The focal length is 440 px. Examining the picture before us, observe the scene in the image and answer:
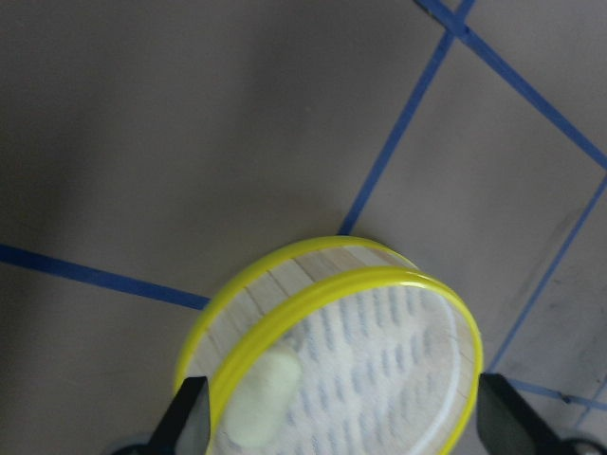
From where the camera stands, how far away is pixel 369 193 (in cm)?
31.2

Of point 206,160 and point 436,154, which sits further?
point 436,154

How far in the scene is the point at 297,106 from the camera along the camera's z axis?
0.268m

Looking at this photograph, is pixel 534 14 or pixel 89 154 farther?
pixel 534 14

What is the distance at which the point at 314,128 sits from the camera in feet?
0.913

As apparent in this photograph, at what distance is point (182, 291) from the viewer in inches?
11.06

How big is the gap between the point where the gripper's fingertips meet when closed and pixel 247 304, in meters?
0.120

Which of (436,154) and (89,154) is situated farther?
(436,154)

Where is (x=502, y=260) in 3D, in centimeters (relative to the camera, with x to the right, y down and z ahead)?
(17.6, 3.0, 39.7)

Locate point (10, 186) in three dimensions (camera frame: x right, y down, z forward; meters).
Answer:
(-0.151, -0.021, 0.222)

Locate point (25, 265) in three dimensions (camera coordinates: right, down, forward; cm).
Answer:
(-15.4, 2.1, 23.8)

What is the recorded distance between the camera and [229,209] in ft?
0.900

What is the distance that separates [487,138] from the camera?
33.9 cm

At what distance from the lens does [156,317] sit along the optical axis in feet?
0.918

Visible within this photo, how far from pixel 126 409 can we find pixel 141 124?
7.49 inches

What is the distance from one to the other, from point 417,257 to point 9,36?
295 mm

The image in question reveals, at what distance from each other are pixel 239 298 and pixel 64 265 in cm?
10.2

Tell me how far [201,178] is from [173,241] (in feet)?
0.139

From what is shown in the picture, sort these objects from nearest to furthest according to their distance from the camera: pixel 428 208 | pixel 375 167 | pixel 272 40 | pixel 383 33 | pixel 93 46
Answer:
1. pixel 93 46
2. pixel 272 40
3. pixel 383 33
4. pixel 375 167
5. pixel 428 208

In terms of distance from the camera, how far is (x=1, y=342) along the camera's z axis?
0.247 m

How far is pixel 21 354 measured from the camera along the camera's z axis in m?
0.254

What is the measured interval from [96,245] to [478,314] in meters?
0.330

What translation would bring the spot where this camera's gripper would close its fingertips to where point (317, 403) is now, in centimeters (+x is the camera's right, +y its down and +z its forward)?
(-0.5, 6.4, 14.3)

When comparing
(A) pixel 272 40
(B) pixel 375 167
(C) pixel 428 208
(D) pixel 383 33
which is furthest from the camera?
(C) pixel 428 208

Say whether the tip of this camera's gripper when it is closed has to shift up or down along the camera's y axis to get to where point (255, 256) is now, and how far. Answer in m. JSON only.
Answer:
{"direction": "up", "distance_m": 0.039}

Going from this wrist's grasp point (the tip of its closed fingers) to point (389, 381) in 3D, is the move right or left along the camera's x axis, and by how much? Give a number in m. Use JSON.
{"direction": "right", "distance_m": 0.049}

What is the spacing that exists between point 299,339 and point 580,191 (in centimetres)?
30.8
